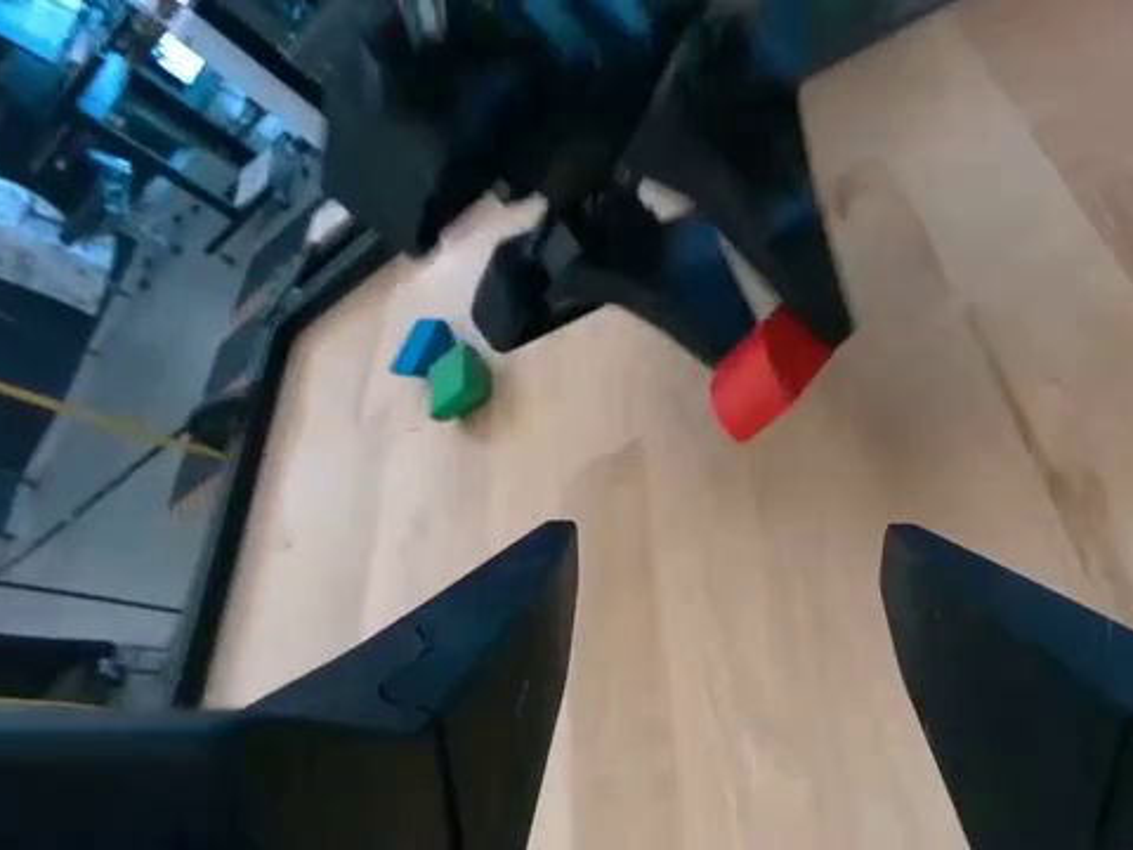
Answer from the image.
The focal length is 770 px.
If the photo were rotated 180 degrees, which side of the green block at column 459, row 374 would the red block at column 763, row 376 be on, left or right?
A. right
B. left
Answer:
B
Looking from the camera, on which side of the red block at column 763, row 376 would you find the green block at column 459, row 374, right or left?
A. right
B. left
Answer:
B
